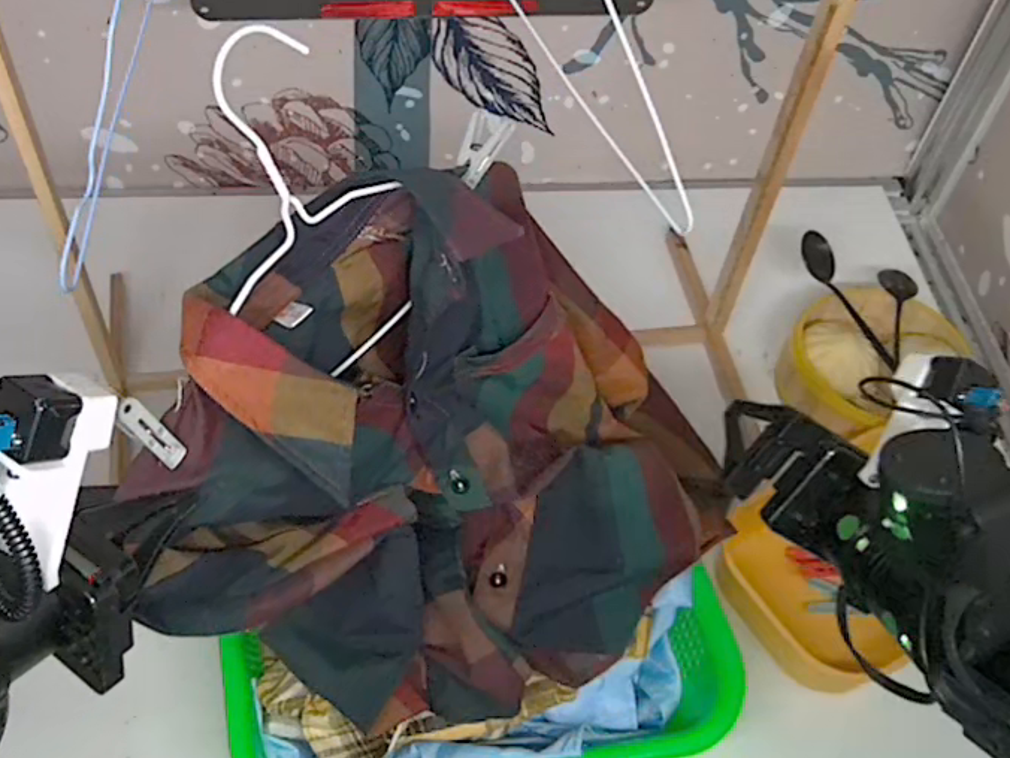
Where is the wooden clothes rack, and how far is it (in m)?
(84, 283), 0.943 m
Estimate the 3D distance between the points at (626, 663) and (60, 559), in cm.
49.2
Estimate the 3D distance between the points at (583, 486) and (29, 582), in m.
0.406
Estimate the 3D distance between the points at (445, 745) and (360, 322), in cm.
33.6
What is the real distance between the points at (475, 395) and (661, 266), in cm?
49.0
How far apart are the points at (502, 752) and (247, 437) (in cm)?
34.9
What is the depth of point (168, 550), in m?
0.571
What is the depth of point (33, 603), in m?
0.462
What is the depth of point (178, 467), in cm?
55.8
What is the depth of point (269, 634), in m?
0.730
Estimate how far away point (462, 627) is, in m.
0.729
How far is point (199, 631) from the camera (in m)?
0.596
